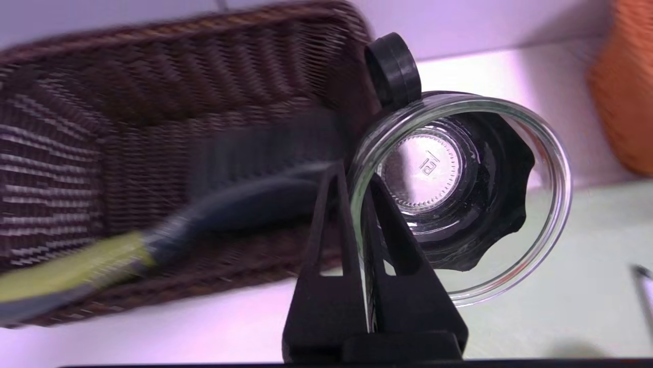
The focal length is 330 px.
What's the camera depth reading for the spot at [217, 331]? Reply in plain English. Roughly 297 millimetres.
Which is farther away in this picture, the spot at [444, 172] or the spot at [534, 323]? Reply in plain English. The spot at [534, 323] lies farther out.
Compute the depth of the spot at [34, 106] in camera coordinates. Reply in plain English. Close to 259 millimetres.
